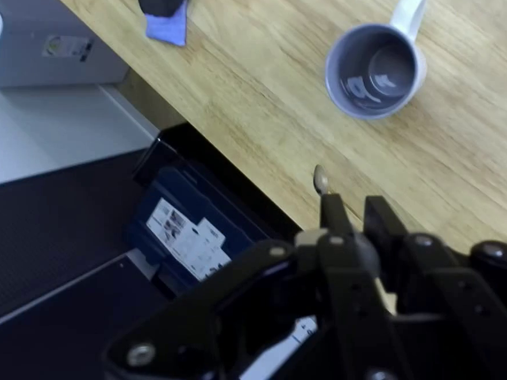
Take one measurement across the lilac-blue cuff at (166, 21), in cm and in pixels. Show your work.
Physical size ≈ 5.5 cm
Opposite edges: (146, 21), (185, 22)
Size in the image = √((185 − 146)² + (22 − 21)²) = 39 px
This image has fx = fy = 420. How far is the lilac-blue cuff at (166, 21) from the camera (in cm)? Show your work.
Distance = focal length × physical size ÷ size in the image = 420 × 5.5 ÷ 39 = 59.2 cm
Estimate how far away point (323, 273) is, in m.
0.106
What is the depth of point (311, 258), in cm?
12.7
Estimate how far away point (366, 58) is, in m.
0.466
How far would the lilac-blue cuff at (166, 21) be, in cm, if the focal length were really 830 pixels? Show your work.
Distance = focal length × physical size ÷ size in the image = 830 × 5.5 ÷ 39 = 117.1 cm
